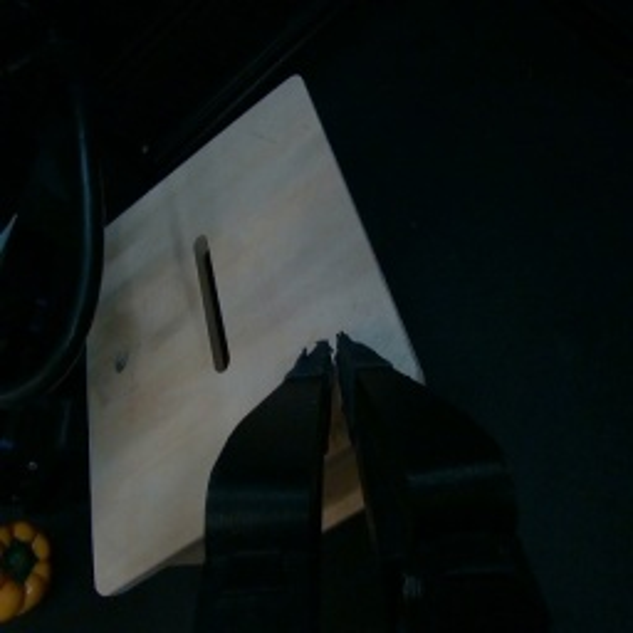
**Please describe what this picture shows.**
In a dimly lit scene, a dark two-fingered gripper is positioned over a pale panel with a long slot, with a dark curved object at the left and a yellow-orange, pumpkin-like item in the lower left corner.

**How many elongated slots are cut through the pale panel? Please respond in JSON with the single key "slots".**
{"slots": 1}

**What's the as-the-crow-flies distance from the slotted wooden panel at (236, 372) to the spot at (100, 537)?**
3.1 inches.

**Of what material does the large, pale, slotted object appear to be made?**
It appears to be made of wood.

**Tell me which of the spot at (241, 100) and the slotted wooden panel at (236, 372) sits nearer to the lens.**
The slotted wooden panel at (236, 372).

